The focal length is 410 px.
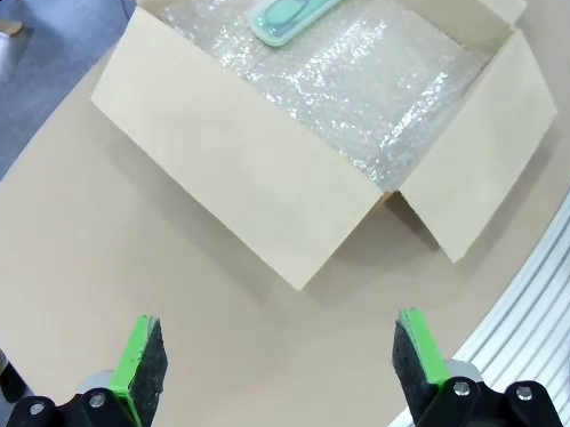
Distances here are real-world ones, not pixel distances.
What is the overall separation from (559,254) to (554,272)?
0.102 feet

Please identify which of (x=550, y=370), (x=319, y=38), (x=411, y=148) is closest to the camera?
(x=411, y=148)

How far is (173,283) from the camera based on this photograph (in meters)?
0.467

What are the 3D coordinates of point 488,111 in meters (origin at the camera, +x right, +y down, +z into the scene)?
(0.205, -0.102, 0.375)

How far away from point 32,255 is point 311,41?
1.520 ft

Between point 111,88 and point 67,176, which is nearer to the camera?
point 111,88

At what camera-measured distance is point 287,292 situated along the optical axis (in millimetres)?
458

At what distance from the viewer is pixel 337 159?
0.371 m

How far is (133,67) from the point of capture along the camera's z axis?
430 millimetres

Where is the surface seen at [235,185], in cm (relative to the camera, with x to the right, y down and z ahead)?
(-4.9, -2.8, 41.1)

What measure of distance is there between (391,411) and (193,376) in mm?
232

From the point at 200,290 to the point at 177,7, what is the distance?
13.92 inches

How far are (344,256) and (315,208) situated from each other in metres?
0.097

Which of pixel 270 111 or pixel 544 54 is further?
pixel 544 54

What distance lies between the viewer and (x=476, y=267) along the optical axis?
0.446 metres

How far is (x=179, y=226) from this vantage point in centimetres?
47.6

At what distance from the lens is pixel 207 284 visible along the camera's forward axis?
46.4 centimetres

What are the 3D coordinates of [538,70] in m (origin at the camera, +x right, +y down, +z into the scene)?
(0.296, -0.165, 0.399)

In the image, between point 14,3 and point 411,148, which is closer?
point 411,148

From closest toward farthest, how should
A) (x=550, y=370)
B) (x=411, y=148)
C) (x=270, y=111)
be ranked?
1. (x=270, y=111)
2. (x=411, y=148)
3. (x=550, y=370)

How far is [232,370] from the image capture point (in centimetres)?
44.9

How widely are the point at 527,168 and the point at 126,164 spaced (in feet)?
1.655

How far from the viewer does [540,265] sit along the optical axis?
571mm
